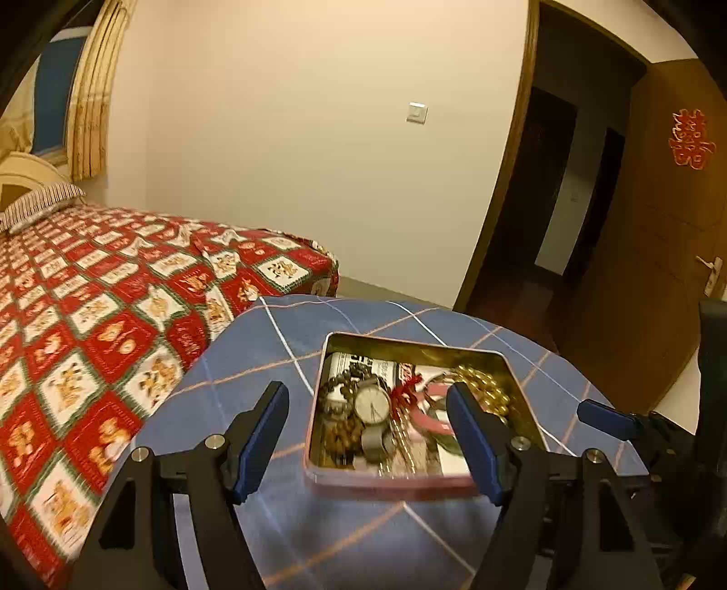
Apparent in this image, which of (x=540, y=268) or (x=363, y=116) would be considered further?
(x=540, y=268)

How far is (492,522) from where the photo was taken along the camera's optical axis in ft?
0.544

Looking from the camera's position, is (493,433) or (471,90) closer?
(493,433)

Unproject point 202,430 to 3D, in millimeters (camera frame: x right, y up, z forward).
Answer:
(-136, -99, 188)

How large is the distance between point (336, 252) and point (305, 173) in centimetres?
46.6

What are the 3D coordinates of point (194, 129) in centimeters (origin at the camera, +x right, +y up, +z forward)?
(-109.1, 116.4, 123.2)

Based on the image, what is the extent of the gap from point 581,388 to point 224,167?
184.0 centimetres

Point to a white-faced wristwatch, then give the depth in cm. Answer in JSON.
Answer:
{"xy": [372, 404], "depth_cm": 21.5}

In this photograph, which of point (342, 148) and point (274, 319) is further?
point (342, 148)

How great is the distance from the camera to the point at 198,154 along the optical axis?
1.319m

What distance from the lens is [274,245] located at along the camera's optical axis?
0.542 meters

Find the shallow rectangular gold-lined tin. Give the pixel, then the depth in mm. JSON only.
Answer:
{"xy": [411, 481], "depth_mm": 158}

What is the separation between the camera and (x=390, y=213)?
133.0 centimetres

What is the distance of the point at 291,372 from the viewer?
0.271m

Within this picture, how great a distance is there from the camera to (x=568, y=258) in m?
2.606

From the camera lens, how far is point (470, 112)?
98.4 cm

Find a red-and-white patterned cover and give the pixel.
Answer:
(113, 318)

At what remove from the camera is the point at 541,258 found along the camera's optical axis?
8.903 feet

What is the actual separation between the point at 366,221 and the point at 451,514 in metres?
1.357

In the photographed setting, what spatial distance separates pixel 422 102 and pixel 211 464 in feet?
4.691
